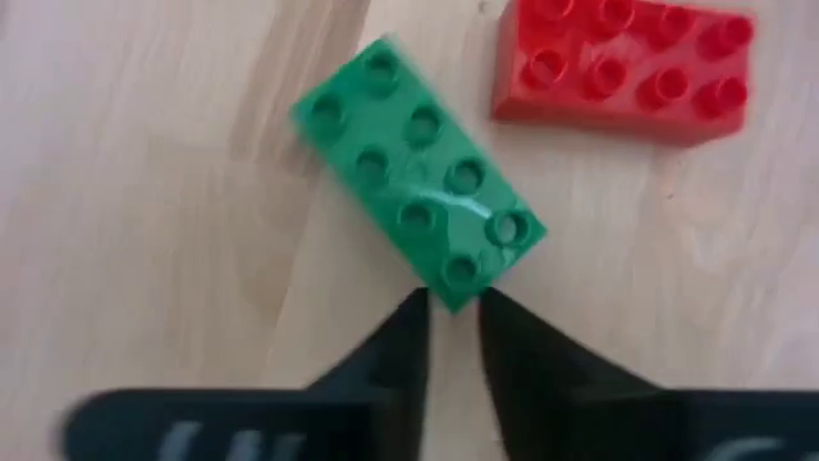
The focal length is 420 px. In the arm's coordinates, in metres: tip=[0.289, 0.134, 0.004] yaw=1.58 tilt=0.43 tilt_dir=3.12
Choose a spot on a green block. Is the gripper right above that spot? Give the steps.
Green block: pixel (442, 202)
Spot straight below the gripper: (452, 303)
Error right in the image ~ -0.004 m
Error up in the image ~ 0.025 m
Image right, in the arm's axes = (cos(yaw), sin(yaw)) = (cos(1.58), sin(1.58)) = (-0.009, 1.000)
Image up, in the arm's axes = (-sin(yaw), cos(yaw)) = (-1.000, -0.009)
Move = error right * image right + error up * image up = -0.004 * (-0.009, 1.000) + 0.025 * (-1.000, -0.009) = (-0.025, -0.004) m
Goal = tip + move = (0.289, 0.134) + (-0.025, -0.004) = (0.264, 0.130) m
Length of the move = sqrt((-0.025)**2 + (-0.004)**2) = 0.025 m
Lined up (within 0.02 m)? 0.025 >= 0.02, so no
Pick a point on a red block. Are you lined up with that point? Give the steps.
Red block: pixel (630, 65)
Spot straight below the gripper: (452, 303)
Error right in the image ~ 0.046 m
Error up in the image ~ 0.062 m
Image right, in the arm's axes = (cos(yaw), sin(yaw)) = (cos(1.58), sin(1.58)) = (-0.009, 1.000)
Image up, in the arm's axes = (-sin(yaw), cos(yaw)) = (-1.000, -0.009)
Move = error right * image right + error up * image up = 0.046 * (-0.009, 1.000) + 0.062 * (-1.000, -0.009) = (-0.062, 0.045) m
Goal = tip + move = (0.289, 0.134) + (-0.062, 0.045) = (0.227, 0.179) m
Length of the move = sqrt((-0.062)**2 + 0.045**2) = 0.077 m
Lined up (within 0.02 m)? 0.077 >= 0.02, so no
